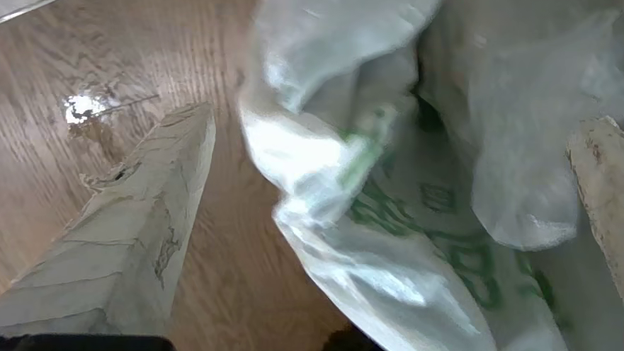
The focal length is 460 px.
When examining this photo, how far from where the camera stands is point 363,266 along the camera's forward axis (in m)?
0.158

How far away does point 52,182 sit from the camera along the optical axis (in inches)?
25.23

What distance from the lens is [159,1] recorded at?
1.550ft

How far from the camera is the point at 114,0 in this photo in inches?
19.24

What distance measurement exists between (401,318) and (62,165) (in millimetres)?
583

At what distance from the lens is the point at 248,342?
2.246 feet

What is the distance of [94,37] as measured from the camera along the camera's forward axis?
516 mm

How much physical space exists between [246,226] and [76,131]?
243mm

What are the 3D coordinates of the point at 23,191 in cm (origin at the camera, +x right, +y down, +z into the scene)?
(-39.4, 2.1, 66.4)

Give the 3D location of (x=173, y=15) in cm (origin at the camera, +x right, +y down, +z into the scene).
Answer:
(-14.2, -16.5, 47.5)

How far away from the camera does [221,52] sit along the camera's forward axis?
47.5cm

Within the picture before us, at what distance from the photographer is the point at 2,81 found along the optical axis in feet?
1.925

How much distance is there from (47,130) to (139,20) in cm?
21.6

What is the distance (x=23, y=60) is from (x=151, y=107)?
17.0 centimetres

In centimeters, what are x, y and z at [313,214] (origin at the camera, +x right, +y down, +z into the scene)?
(0.1, 1.3, 15.9)

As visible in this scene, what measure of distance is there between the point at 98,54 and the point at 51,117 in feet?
0.407

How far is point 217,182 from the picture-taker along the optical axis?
0.556m

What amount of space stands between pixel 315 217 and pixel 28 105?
567 mm
